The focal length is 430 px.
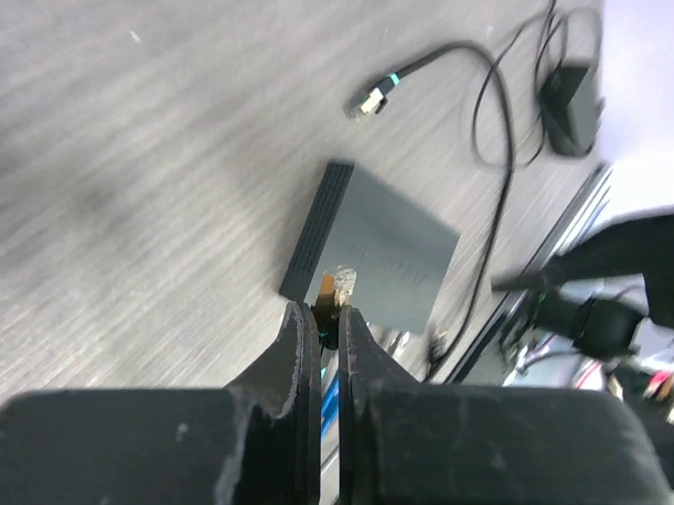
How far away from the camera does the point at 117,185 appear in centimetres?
20.7

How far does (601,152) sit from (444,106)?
49.5 centimetres

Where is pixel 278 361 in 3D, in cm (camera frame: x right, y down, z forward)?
(-1.2, 2.3, 9.1)

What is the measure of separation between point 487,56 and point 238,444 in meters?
0.438

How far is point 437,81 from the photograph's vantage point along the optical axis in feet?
1.174

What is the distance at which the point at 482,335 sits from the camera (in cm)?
55.0

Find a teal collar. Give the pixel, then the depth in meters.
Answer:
[395, 78], 0.310 meters

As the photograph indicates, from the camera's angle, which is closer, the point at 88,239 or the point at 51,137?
the point at 51,137

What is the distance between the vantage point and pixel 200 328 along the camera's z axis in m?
0.258

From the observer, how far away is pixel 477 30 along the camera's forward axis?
37.9cm

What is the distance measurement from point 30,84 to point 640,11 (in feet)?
2.279

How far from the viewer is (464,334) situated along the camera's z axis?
50.8cm

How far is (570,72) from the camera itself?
0.475 meters

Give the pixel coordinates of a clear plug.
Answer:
[339,285]

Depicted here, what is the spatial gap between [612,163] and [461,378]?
0.480m

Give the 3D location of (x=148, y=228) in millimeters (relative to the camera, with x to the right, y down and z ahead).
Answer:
(-97, -12, 223)

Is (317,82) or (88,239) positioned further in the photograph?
(317,82)

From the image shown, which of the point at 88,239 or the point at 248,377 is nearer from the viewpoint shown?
the point at 248,377

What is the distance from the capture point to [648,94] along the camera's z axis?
24.52 inches

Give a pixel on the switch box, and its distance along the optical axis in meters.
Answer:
[381,255], 0.321 meters
